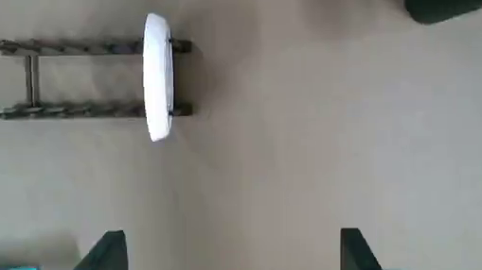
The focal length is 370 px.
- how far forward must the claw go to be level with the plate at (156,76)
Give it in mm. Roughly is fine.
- Approx. 299 millimeters.
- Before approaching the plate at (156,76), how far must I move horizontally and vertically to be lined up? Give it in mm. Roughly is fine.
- Left by 115 millimeters / up by 53 millimeters.
